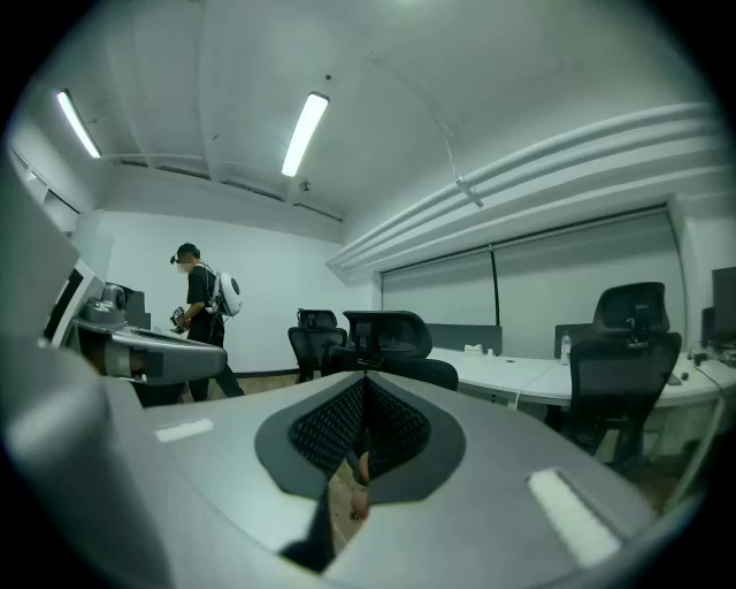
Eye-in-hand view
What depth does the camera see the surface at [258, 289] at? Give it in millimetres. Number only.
2437
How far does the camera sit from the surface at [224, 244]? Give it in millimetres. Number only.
2195
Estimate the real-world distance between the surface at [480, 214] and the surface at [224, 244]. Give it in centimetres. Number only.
333.9
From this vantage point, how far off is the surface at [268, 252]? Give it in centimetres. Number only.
258.7
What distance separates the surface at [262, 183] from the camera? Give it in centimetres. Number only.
254.7
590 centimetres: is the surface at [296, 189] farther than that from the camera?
no
